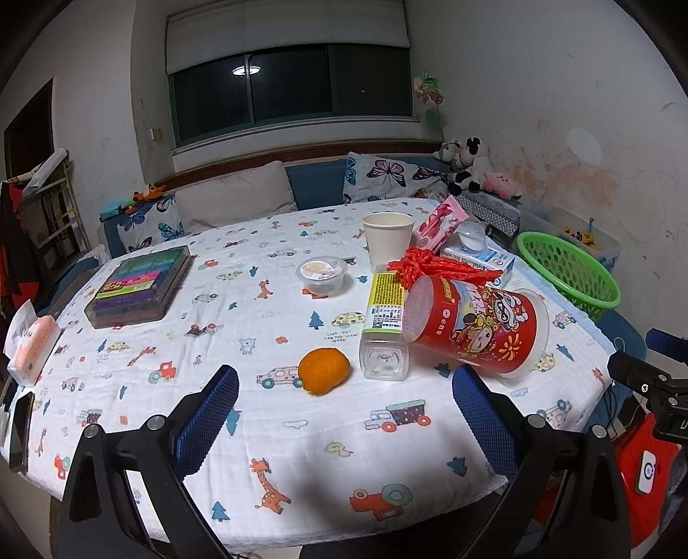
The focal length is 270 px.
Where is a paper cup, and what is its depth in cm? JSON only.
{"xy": [387, 241], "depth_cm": 35.2}
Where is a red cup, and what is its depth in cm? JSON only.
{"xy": [477, 327], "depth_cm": 17.6}
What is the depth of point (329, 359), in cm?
23.7
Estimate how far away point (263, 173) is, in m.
1.167
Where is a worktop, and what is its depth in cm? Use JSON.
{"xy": [301, 439], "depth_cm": 19.7}
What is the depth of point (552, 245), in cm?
47.7
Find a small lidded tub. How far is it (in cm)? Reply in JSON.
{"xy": [323, 273], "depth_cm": 34.8}
